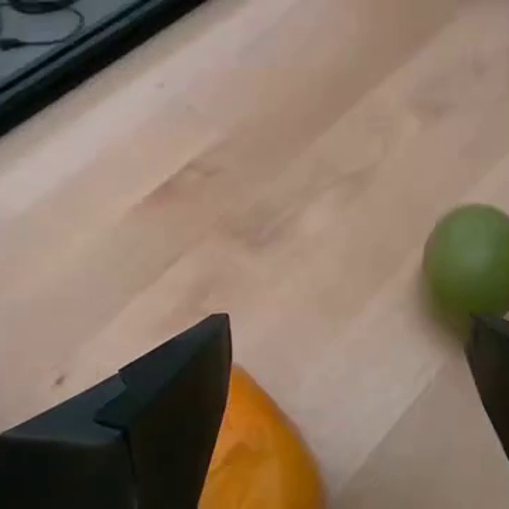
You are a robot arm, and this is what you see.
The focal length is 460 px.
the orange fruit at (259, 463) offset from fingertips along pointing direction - 0.021 m
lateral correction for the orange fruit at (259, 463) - left
